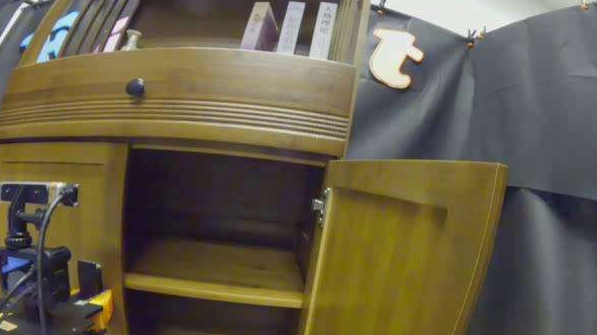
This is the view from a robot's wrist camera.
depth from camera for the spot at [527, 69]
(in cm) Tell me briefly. The camera is 80.3 cm from the spot at [527, 69].
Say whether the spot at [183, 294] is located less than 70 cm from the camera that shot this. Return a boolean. True
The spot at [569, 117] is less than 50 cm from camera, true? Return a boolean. False
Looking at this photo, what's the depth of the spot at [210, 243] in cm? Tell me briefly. 71.5 cm from the camera.
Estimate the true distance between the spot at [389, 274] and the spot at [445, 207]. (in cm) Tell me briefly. The distance is about 8.5 cm.
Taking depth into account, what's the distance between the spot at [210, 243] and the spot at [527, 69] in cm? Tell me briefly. ~109.9 cm
